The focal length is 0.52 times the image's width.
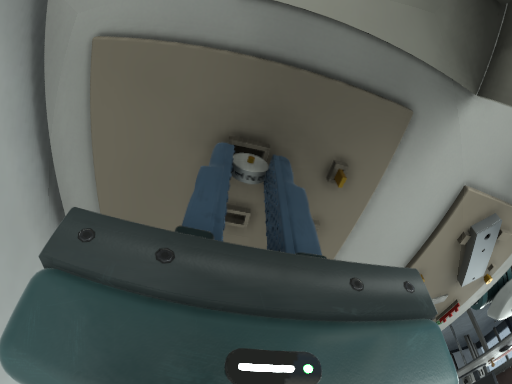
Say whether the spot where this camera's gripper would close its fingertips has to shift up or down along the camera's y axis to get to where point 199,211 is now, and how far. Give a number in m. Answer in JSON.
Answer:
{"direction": "down", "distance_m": 0.023}

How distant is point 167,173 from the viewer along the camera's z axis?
7.18 inches

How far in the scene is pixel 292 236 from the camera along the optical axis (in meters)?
0.095

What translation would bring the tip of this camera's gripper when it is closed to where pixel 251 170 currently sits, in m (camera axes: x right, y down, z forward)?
(0.001, 0.005, -0.010)

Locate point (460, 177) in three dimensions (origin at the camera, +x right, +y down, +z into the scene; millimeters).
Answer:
(191, -14, 195)

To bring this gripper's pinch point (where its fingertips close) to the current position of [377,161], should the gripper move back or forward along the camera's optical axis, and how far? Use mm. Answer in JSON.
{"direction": "forward", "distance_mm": 26}

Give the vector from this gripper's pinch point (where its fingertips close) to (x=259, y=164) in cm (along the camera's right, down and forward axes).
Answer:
(0.6, 0.0, -0.1)

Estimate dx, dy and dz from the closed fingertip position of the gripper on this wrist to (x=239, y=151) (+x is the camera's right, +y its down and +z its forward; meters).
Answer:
(-0.007, -0.011, 0.022)

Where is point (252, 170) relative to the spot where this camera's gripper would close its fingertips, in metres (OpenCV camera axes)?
(0.002, 0.004, -0.010)

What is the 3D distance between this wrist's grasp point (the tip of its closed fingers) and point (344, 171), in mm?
69

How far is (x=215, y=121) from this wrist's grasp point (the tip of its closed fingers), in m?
0.037

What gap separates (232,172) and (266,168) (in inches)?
0.76

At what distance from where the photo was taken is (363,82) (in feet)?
0.501

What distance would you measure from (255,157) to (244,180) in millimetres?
20

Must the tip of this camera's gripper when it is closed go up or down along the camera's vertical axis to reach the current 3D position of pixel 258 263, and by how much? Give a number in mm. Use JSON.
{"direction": "down", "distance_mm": 34}

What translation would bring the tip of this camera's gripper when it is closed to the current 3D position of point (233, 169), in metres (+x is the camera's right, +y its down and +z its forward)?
(-0.009, 0.004, -0.007)

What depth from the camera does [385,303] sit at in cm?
6.2

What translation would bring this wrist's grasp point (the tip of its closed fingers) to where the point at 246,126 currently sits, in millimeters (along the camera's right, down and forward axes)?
(-2, -25, 12)

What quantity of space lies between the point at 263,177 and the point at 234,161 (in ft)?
0.061

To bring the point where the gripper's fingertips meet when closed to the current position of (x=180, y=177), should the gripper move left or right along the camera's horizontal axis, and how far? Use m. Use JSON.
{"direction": "left", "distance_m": 0.051}
